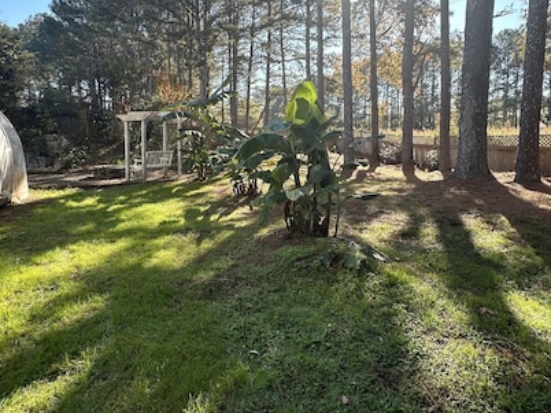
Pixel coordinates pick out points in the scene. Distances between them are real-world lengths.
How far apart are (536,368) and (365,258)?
56.6 inches

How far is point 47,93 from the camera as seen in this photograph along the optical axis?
1679cm

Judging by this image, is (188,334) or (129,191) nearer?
(188,334)

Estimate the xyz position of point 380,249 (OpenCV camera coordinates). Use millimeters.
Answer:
(1112, 421, 3989)

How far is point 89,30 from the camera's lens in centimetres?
2003

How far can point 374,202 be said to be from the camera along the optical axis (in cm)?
636

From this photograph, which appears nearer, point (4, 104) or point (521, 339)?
point (521, 339)

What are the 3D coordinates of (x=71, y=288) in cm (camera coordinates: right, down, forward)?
(-179, 70, 326)

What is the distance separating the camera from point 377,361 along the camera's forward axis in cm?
215

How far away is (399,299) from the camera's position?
2829mm

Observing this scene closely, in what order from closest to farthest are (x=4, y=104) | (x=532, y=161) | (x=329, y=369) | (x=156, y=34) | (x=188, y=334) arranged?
(x=329, y=369)
(x=188, y=334)
(x=532, y=161)
(x=4, y=104)
(x=156, y=34)

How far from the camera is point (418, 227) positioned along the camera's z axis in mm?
4792

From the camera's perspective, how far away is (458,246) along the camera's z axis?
4.08 m

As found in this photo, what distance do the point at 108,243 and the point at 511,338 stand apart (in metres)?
4.16

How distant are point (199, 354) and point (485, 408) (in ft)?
4.92

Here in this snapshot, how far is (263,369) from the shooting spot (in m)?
2.12

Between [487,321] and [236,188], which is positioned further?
[236,188]

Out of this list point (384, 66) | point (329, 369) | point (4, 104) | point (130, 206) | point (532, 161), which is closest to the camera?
point (329, 369)

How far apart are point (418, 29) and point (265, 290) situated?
65.2 feet

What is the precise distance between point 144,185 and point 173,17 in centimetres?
1169

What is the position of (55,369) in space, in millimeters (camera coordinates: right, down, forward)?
(-1264, 915, 2181)

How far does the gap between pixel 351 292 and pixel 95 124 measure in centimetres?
1912

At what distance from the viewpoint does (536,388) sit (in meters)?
1.93
